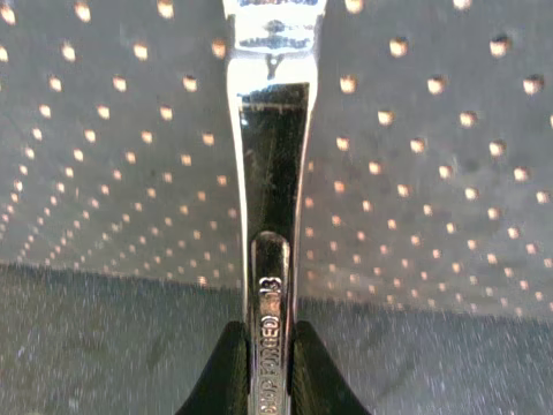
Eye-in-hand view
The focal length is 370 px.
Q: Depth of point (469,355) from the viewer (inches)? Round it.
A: 9 in
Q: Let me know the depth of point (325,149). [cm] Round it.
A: 14 cm
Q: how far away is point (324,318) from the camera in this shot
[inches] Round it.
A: 10 in
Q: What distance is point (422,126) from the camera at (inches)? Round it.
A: 5 in
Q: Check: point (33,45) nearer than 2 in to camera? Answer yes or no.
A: No
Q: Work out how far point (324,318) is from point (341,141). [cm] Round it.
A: 16 cm
